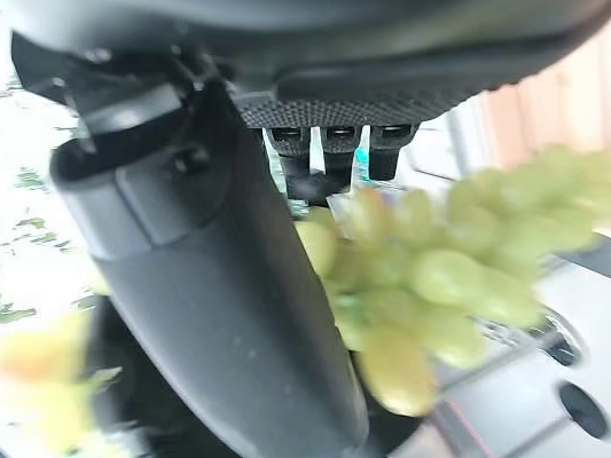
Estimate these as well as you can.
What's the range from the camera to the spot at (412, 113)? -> approximately 8.4 centimetres
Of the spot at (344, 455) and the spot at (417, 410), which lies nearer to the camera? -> the spot at (344, 455)
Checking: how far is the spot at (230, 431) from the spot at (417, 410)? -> approximately 8.6 centimetres
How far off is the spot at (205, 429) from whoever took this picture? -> approximately 14.2 centimetres
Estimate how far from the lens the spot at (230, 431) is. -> approximately 8.3 centimetres
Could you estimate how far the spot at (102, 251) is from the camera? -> approximately 6.0 centimetres
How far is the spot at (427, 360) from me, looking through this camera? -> approximately 14.0 centimetres
